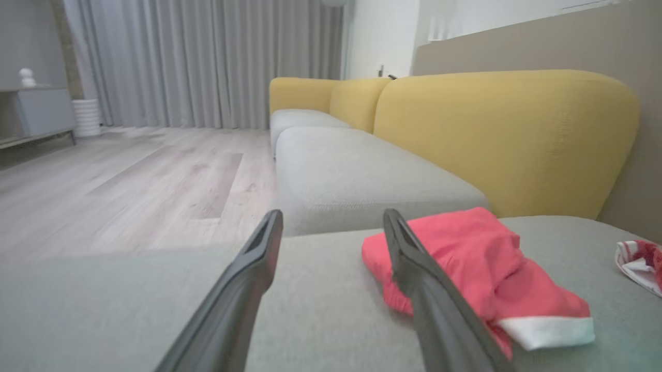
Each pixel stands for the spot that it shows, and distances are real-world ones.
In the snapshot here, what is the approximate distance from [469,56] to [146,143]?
8.625 ft

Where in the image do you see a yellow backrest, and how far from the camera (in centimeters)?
[507,134], 69.4 centimeters

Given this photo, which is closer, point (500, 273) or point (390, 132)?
point (500, 273)

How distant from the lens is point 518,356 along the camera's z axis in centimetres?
19.9

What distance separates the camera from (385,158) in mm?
857

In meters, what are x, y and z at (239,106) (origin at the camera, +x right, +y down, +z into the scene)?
(-1.184, -1.176, 3.235)

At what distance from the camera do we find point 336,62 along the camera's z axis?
3.307m

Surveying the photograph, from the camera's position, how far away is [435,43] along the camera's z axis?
1496mm

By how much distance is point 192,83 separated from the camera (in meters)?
3.010

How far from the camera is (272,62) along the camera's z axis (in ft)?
10.284

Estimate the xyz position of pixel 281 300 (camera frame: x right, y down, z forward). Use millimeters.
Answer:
(-48, 100, 244)

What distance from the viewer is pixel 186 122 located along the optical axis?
3.163m

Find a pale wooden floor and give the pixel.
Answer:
[130,175]

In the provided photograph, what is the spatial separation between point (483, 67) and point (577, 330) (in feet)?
4.284

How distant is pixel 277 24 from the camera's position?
2.991 meters

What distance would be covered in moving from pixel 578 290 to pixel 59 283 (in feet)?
1.852

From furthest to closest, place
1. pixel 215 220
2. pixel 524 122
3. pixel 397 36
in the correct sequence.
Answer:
pixel 397 36 → pixel 215 220 → pixel 524 122

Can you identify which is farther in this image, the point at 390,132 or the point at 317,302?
the point at 390,132

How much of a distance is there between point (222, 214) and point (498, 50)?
4.712 feet
